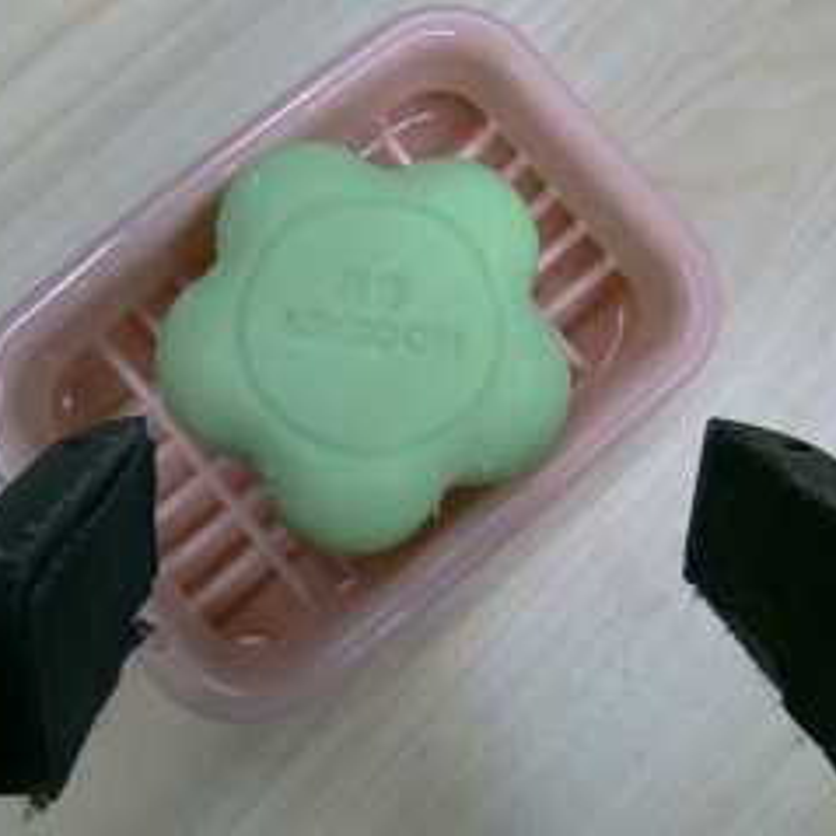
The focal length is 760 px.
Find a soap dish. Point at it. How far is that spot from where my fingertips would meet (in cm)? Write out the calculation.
Where the fingertips would meet: at (421, 467), depth ≈ 11.4 cm
Soap dish: at (648, 260), depth ≈ 14.5 cm
Ahead = object depth - fingertip depth = 14.5 - 11.4 = 3.1 cm
Right of the fingertips ≈ 4.6 cm
Down from the fingertips ≈ -3.7 cm
Straight-line distance = sqrt(ahead^2 + right^2 + down^2) = sqrt(3.1^2 + 4.6^2 + (-3.7)^2) = 6.7 cm
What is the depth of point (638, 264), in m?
0.147
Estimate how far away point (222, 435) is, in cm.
11.8
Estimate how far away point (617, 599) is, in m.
0.162
